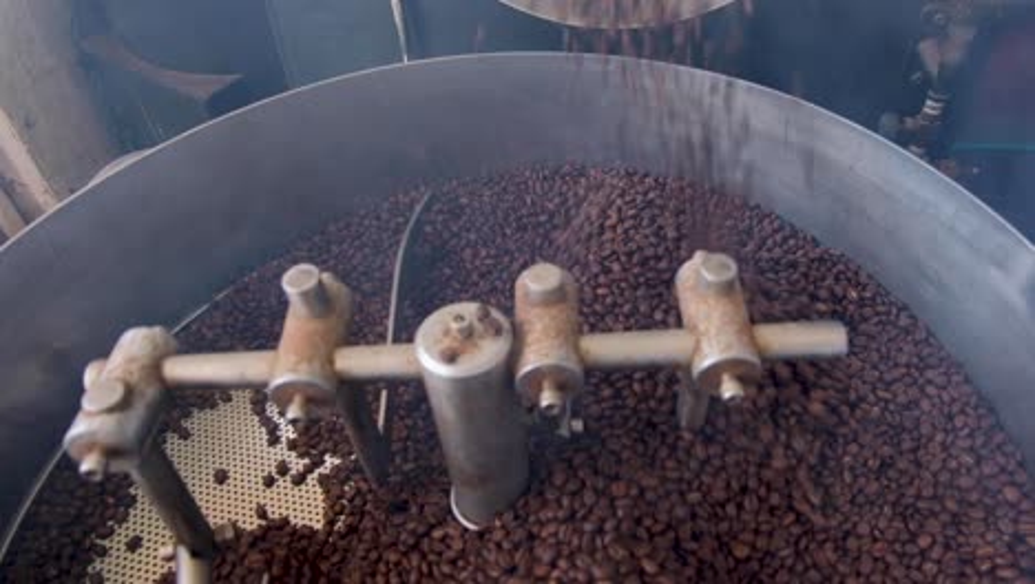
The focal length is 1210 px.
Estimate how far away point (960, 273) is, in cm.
96.5
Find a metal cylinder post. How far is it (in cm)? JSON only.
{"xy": [474, 408], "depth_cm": 76.3}
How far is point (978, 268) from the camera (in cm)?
94.3
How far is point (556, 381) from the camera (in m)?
0.747
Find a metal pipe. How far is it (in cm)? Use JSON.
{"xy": [593, 355], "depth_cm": 75.9}
